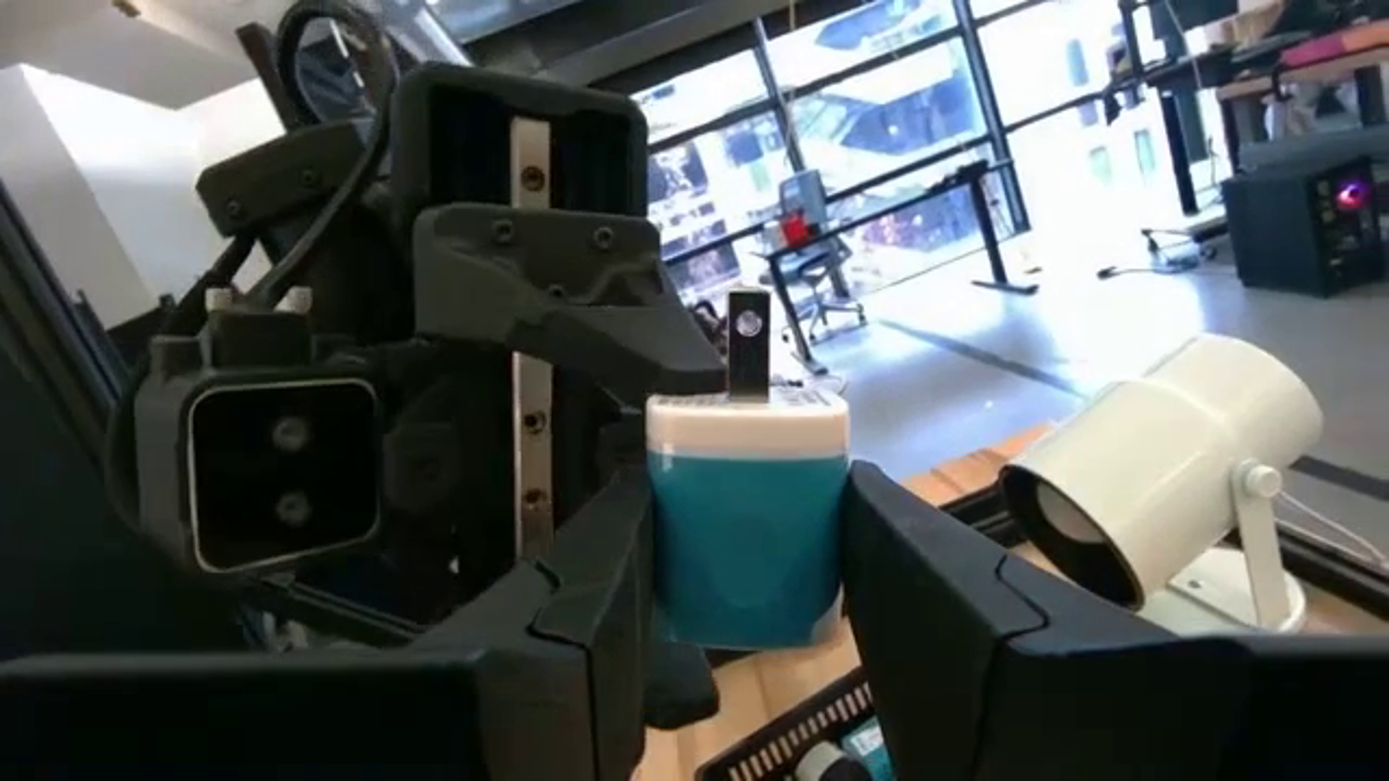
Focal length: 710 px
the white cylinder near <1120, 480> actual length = 17 cm.
